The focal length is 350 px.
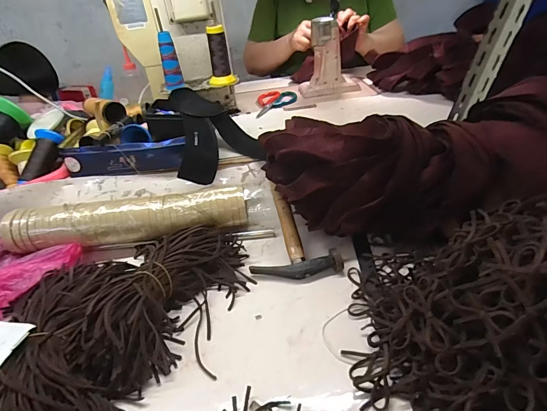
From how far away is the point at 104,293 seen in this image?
1.395 ft

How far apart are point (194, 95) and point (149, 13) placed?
22.3cm

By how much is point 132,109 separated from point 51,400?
555mm

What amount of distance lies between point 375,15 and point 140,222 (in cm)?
98.3

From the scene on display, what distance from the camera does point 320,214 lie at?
1.736 feet

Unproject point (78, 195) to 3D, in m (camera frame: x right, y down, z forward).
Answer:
(-0.353, -0.017, 0.629)

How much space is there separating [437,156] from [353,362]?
1.005 ft

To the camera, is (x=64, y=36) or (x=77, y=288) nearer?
(x=77, y=288)

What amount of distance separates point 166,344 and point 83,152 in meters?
0.38

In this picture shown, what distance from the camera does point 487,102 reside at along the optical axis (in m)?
0.55

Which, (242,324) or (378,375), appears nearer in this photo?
(378,375)

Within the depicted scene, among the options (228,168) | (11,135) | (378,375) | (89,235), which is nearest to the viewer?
(378,375)

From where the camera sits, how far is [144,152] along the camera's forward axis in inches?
23.87

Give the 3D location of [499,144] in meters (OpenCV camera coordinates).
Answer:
(0.322, -0.087, 0.497)

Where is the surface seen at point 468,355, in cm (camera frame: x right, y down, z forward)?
(19.5, 15.1, 34.9)

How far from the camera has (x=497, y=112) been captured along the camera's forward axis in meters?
0.53

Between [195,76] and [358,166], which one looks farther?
[195,76]

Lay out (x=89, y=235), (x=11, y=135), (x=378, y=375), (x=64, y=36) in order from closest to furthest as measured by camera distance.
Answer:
(x=378, y=375)
(x=89, y=235)
(x=11, y=135)
(x=64, y=36)

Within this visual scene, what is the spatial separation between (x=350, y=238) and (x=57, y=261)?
464mm

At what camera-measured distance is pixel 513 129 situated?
1.659 ft

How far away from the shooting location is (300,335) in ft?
1.42

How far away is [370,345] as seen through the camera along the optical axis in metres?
0.41

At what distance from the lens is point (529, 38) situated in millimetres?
709
